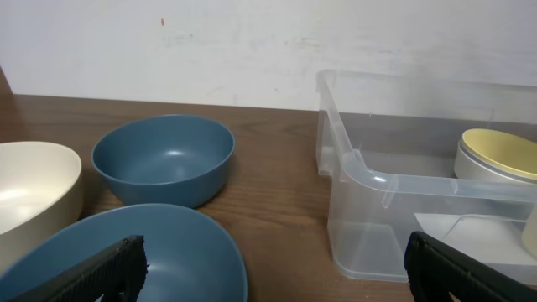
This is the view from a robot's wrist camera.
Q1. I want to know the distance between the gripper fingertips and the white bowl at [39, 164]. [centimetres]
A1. ~37.1 centimeters

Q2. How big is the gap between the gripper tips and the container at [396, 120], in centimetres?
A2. ~41.1 centimeters

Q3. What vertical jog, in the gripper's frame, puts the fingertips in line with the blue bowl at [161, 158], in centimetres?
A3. Down by 11.3 centimeters

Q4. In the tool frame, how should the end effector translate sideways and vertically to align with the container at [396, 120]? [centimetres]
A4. Right by 20.4 centimeters and down by 7.6 centimeters

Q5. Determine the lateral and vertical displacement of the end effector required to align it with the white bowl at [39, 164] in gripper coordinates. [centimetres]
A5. Left by 28.5 centimeters and down by 8.9 centimeters

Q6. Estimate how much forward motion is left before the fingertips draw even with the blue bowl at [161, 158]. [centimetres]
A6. ~28.5 centimeters

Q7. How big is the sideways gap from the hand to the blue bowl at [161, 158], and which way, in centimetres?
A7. Left by 16.1 centimeters

